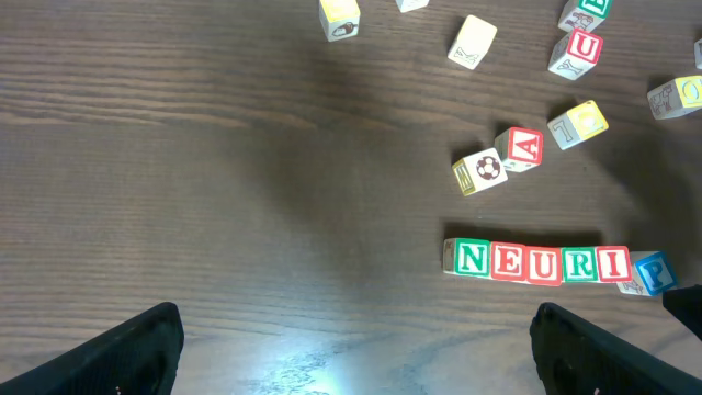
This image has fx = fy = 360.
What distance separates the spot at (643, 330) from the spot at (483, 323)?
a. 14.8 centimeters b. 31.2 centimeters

a. 14.8 centimeters

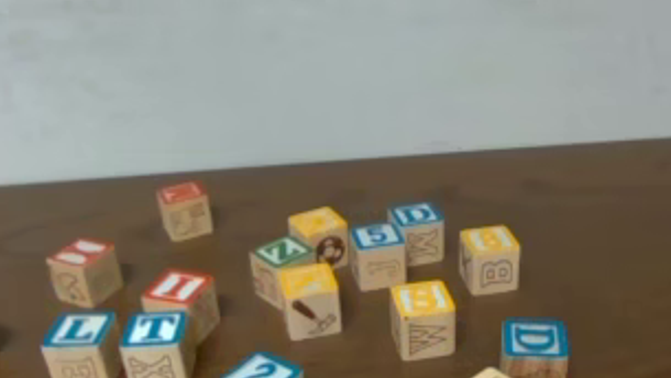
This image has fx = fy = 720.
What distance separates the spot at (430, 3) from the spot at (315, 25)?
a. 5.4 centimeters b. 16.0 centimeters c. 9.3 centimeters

c. 9.3 centimeters

